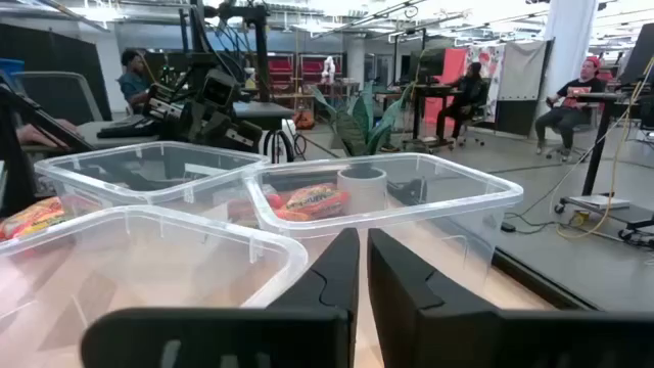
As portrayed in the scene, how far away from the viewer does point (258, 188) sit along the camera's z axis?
316 mm

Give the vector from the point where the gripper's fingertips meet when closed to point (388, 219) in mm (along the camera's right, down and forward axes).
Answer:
(36, 7, 154)

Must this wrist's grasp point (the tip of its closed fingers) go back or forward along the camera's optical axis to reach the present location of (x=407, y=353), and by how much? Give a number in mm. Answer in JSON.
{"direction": "back", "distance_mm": 45}

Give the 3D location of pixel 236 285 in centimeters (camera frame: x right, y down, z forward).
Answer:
(-7.2, 7.7, 25.7)

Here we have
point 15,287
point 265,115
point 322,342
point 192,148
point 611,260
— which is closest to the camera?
point 322,342

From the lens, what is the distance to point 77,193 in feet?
1.035

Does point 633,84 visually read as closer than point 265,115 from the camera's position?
No

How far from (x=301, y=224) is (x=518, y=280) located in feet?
1.046

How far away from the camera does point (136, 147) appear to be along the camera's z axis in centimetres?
53.3

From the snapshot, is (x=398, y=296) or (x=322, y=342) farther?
(x=398, y=296)

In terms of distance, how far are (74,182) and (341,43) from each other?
18.340 feet

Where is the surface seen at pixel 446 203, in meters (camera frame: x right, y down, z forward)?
(0.101, 0.015, 0.286)

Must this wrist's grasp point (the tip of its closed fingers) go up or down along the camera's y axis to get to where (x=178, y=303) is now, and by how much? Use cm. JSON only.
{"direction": "down", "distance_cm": 8.0}

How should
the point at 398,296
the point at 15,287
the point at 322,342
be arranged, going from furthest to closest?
1. the point at 15,287
2. the point at 398,296
3. the point at 322,342

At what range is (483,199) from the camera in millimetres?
297

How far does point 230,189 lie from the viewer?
0.389 m

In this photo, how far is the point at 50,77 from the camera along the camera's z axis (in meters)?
1.970

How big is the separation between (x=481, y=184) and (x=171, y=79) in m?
0.513

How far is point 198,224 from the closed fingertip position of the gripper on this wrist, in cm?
18.5

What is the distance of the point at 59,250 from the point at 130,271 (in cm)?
5.7

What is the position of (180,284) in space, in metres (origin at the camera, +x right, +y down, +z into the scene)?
(-0.126, 0.083, 0.278)

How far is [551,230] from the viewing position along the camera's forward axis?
282.6 centimetres

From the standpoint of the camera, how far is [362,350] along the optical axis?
1.009 feet

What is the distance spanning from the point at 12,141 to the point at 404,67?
551.4 centimetres

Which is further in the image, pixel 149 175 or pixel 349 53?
pixel 349 53

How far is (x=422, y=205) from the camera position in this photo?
0.281 meters

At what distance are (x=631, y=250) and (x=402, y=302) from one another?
3.366m
